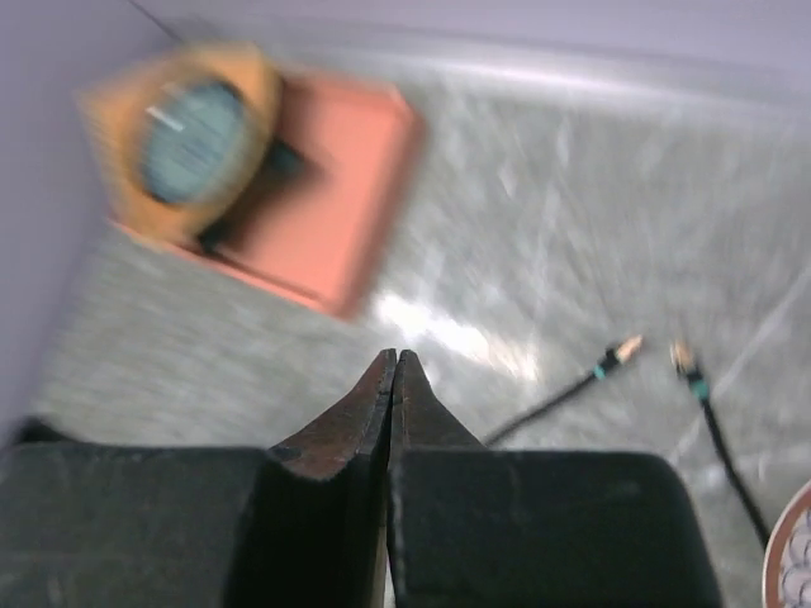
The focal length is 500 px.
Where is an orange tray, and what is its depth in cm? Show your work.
Pixel: (308, 243)
Edge pixels: (259, 286), (342, 79)
Size in pixels = √((342 − 259)² + (286 − 79)²) = 223 px
Physical size ≈ 24.2 cm
Distance from the camera = focal length × physical size / size in pixels = 500 × 24.2 / 223 = 54.3 cm
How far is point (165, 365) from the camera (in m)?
0.596
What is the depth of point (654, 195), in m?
0.430
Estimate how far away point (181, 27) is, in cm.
68.4
